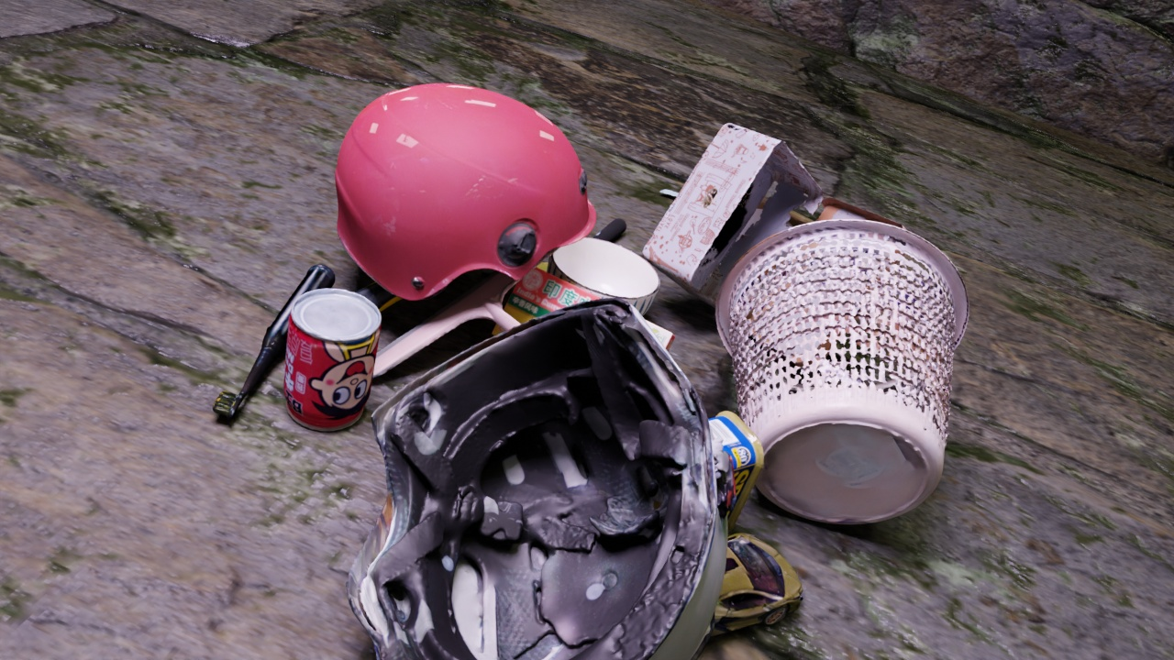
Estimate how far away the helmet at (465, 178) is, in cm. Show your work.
Endpoints: (337, 212), (595, 212)
Physical size ≈ 23.1 cm
Apparent size = 595 - 337 = 258 px
Focal length ≈ 840 px
Depth = focal length · physical size / apparent size = 840 · 23.1 / 258 = 75.2 cm
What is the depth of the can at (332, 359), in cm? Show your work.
Endpoints: (339, 288), (319, 431)
Physical size ≈ 11.1 cm
Apparent size = √((339 - 319)² + (431 - 288)²) = 144 px
Depth = focal length · physical size / apparent size = 840 · 11.1 / 144 = 64.8 cm
